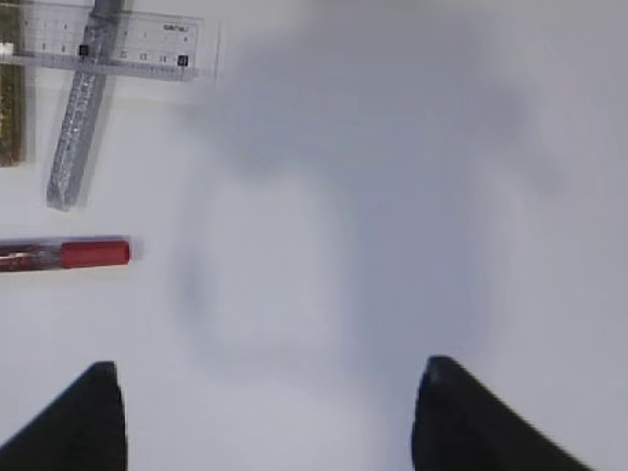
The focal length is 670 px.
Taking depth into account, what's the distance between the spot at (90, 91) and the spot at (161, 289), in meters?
Roughly 0.108 meters.
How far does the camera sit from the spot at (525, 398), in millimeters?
Roughly 353 millimeters.
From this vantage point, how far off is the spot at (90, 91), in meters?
Roughly 0.339 meters.
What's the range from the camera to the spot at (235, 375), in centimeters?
Roughly 35.1 centimeters.
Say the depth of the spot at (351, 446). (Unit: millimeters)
Roughly 353 millimeters.
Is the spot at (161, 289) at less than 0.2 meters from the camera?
No.
